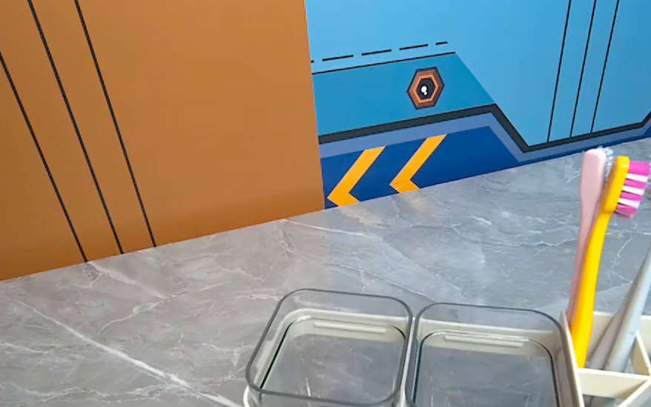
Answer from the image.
The actual distance between the point at (113, 2) and the point at (580, 399) is close to 478 mm.
Looking through the camera, the point at (202, 342) is about 425 mm away.
From the viewpoint of this photo, the point at (93, 396) is 384 mm away.
